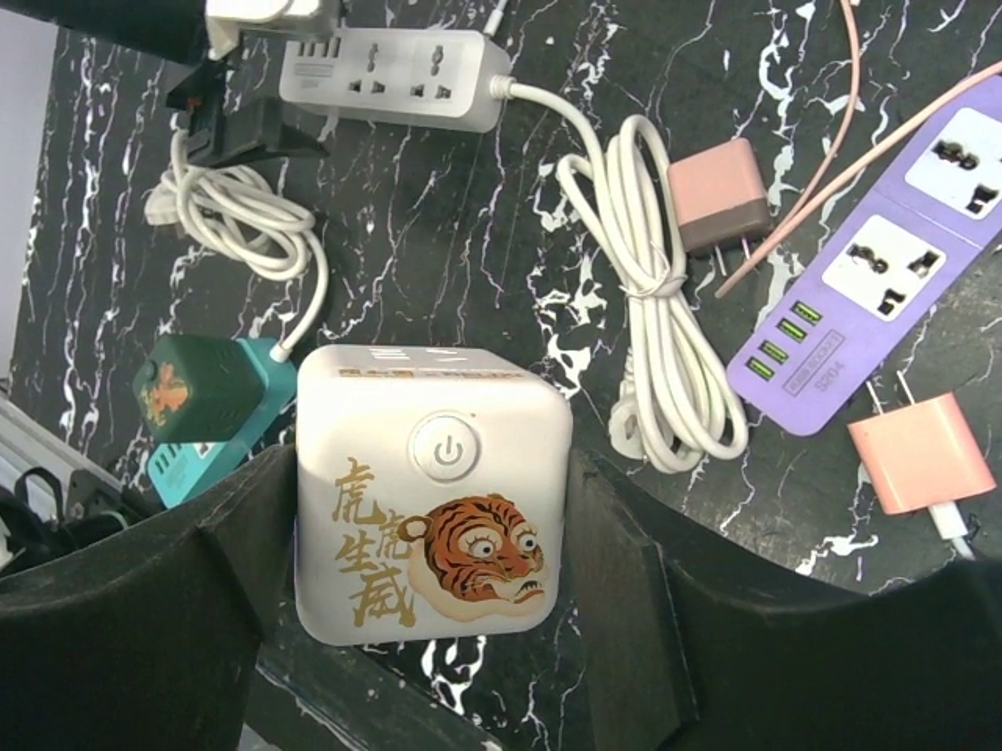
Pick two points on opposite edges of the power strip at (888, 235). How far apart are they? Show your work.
True size ≈ 4.8 cm
Edges: (857, 207), (947, 287)
Apparent size = sqrt((947 - 857)^2 + (287 - 207)^2) = 120 px
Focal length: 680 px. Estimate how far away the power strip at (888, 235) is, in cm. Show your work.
Distance from the camera = focal length * true size / apparent size = 680 * 4.8 / 120 = 27.2 cm
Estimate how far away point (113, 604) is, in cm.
7.1
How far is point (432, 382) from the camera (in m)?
0.136
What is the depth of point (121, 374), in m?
0.617
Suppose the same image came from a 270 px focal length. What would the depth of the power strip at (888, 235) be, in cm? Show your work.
Distance from the camera = focal length * true size / apparent size = 270 * 4.8 / 120 = 10.8 cm
